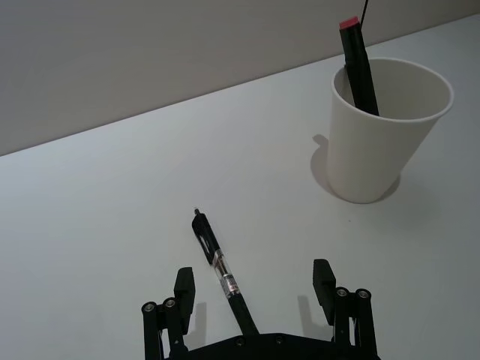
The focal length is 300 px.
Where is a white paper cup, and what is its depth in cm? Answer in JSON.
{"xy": [370, 148], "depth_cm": 22.5}
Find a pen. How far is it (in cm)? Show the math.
Pixel: (357, 64)
Opposite edges: (347, 69), (369, 65)
Apparent size = sqrt((369 - 347)^2 + (69 - 65)^2) = 22 px
Actual size ≈ 1.7 cm
Distance from the camera = focal length * actual size / apparent size = 300 * 1.7 / 22 = 23.2 cm
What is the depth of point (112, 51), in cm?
33.6
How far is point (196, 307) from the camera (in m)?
0.237
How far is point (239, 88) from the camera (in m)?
0.428
